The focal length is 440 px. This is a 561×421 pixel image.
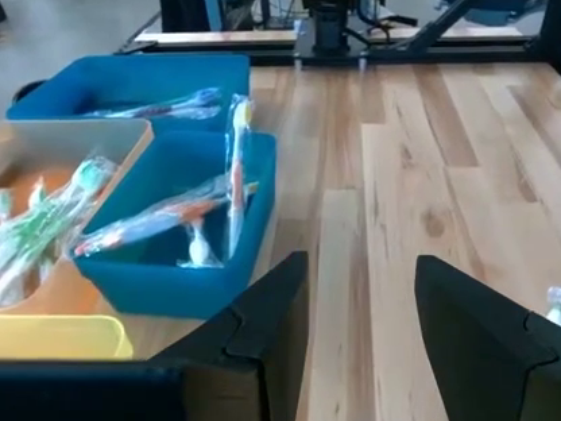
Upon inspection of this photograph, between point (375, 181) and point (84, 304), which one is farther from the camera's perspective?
point (375, 181)

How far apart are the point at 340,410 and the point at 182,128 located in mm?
323

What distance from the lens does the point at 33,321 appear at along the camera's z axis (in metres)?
0.288

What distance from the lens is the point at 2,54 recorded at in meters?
3.482

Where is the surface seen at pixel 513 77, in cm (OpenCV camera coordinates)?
(36.5, -20.8, 64.8)

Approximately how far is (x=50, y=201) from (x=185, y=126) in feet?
0.506

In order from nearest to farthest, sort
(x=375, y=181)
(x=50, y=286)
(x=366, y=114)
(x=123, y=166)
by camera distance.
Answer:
(x=50, y=286), (x=123, y=166), (x=375, y=181), (x=366, y=114)

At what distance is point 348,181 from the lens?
47.7 cm

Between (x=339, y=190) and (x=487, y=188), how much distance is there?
15.8 centimetres

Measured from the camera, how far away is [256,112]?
62.4 cm

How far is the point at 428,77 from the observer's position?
2.204 ft

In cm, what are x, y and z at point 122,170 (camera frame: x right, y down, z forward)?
(-14.2, -3.6, 40.8)

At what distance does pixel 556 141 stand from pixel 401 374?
0.382 m

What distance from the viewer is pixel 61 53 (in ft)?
11.272

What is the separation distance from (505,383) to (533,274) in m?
0.346

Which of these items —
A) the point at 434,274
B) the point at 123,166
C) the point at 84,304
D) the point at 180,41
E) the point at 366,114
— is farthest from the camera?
the point at 180,41

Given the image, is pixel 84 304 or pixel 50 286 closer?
pixel 50 286

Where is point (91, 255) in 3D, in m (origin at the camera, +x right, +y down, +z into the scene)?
(-0.137, 0.033, 0.331)

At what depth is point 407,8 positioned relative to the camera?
3203 millimetres

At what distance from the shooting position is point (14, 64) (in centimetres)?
331.6

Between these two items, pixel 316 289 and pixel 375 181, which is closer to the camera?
pixel 316 289

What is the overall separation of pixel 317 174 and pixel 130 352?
0.929 ft

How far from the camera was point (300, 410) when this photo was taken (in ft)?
0.949
